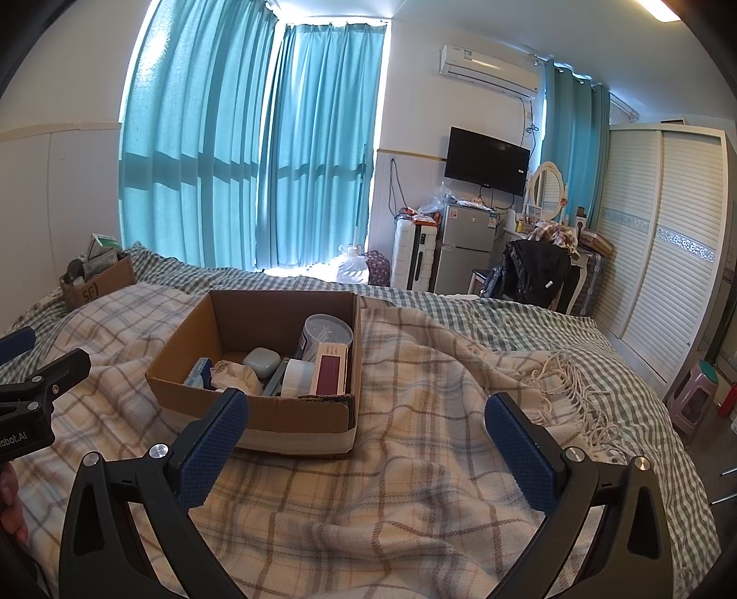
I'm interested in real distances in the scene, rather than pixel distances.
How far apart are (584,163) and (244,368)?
9.934 feet

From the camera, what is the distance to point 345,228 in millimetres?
2414

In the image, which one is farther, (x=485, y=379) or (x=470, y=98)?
(x=470, y=98)

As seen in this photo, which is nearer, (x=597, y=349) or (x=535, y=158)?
(x=597, y=349)

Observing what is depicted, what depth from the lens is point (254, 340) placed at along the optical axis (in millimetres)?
412

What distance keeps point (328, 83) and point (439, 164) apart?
119.5cm

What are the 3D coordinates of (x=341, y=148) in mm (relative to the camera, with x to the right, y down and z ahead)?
(-219, -1352, 2122)

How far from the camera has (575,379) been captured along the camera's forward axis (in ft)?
1.080

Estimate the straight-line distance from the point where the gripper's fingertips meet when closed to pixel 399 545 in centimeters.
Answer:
14.8

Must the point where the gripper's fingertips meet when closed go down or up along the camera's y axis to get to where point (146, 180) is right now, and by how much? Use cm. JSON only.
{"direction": "up", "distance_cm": 59.0}

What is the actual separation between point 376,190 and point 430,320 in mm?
2004

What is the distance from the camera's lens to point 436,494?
0.690 feet

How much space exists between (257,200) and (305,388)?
2.312 metres

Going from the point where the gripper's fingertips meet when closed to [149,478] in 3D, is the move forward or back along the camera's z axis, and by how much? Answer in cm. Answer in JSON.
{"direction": "back", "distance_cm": 8.1}

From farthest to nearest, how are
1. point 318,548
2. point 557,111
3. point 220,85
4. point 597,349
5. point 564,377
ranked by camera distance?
1. point 557,111
2. point 220,85
3. point 597,349
4. point 564,377
5. point 318,548

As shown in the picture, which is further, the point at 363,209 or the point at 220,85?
the point at 363,209

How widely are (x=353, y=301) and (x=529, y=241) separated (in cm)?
128.9

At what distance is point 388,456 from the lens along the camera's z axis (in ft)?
0.875

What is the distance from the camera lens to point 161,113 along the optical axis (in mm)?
782

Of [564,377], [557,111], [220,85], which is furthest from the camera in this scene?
[557,111]

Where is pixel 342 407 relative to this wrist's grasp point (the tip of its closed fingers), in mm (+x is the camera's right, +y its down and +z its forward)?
(-22, 46, 101)

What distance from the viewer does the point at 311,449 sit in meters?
0.260

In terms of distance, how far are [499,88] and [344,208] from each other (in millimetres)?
1790

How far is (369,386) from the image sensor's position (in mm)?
372

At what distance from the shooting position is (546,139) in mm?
1805

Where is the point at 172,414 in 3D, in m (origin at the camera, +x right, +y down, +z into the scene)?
(-0.207, 0.112, 0.235)

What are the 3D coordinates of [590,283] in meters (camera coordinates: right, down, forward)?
(1.994, -0.233, 1.961)
